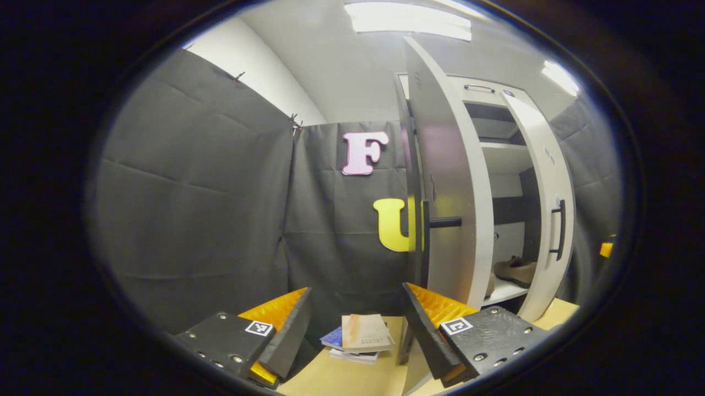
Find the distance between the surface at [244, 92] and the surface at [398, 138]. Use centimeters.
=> 105.2 cm.
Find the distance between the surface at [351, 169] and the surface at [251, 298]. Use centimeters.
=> 99.2 cm.
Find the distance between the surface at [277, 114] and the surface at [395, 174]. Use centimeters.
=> 92.8 cm.
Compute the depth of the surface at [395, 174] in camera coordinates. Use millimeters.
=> 1010 mm.
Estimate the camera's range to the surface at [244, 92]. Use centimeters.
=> 71.2 cm.
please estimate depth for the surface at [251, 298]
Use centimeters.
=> 61.5 cm.
